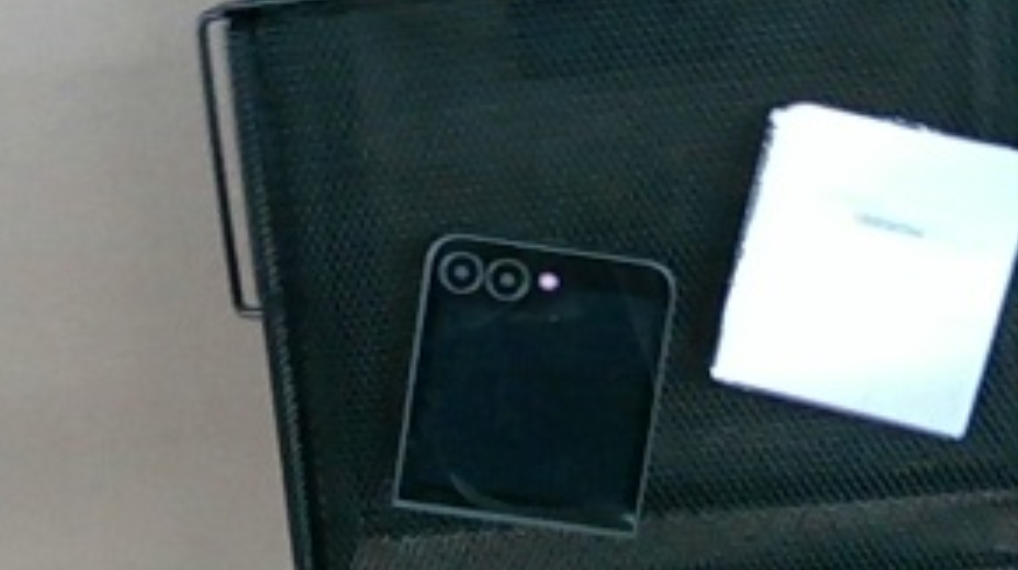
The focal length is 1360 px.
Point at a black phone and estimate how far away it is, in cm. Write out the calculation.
Position in the image: (533, 382)
Edges: (512, 523), (554, 246)
Apparent size = √((554 − 512)² + (523 − 246)²) = 280 px
Real size ≈ 8.2 cm
Depth = focal length × real size ÷ apparent size = 1360 × 8.2 ÷ 280 = 39.8 cm
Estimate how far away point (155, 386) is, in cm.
53.9
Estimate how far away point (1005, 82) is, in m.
0.479
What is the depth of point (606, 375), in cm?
38.7
